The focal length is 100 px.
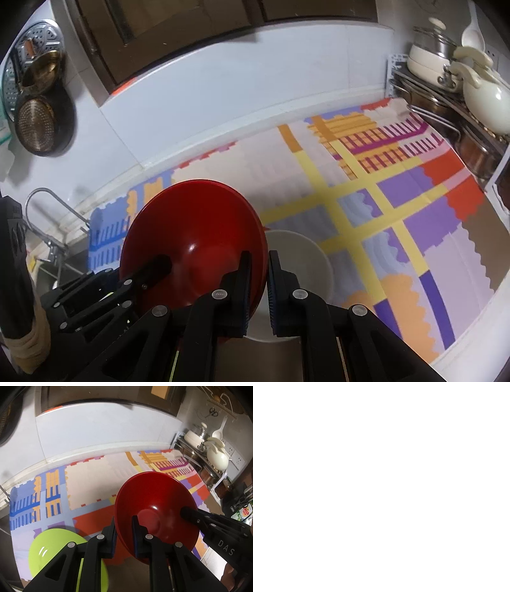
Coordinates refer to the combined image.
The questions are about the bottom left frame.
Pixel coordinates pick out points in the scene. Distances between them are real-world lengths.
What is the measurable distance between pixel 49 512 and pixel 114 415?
39.1 cm

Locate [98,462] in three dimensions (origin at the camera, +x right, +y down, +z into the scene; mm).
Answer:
(-105, -123, 354)

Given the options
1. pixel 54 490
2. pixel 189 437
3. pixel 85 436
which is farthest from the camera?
pixel 189 437

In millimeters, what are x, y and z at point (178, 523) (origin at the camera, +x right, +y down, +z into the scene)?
(76, 43, 122)

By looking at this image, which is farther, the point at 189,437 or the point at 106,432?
the point at 189,437

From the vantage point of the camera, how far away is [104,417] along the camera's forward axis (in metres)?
0.260

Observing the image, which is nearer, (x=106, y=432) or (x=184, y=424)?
(x=106, y=432)

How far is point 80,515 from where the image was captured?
0.234 meters

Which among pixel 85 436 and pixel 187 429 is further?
pixel 187 429

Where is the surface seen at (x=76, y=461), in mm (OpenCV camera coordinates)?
(-194, -128, 335)

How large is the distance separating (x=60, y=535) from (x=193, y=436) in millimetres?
713

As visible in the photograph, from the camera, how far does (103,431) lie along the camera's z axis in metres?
0.310

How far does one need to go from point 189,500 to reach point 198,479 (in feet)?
1.611

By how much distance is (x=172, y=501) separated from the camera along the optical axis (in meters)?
0.132

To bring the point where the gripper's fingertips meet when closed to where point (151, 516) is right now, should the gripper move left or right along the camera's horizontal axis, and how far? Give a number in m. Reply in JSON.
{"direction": "right", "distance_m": 0.040}

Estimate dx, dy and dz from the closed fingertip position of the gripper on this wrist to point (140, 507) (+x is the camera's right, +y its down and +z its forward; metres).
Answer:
(0.023, -0.015, 0.011)

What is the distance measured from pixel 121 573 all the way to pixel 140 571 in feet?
0.149

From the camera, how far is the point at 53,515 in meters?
0.216

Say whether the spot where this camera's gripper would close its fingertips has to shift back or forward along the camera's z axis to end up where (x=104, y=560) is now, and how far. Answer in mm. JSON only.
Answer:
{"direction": "forward", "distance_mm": 51}

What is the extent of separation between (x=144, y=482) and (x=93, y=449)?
314mm

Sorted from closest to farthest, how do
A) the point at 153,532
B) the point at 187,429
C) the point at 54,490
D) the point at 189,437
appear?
the point at 153,532, the point at 54,490, the point at 189,437, the point at 187,429

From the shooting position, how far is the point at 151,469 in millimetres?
396

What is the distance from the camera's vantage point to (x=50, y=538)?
0.163m

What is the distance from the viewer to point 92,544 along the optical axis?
6.3 cm

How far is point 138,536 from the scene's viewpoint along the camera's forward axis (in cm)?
7.6

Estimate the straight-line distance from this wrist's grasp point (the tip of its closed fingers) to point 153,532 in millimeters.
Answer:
48

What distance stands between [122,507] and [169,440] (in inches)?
24.01
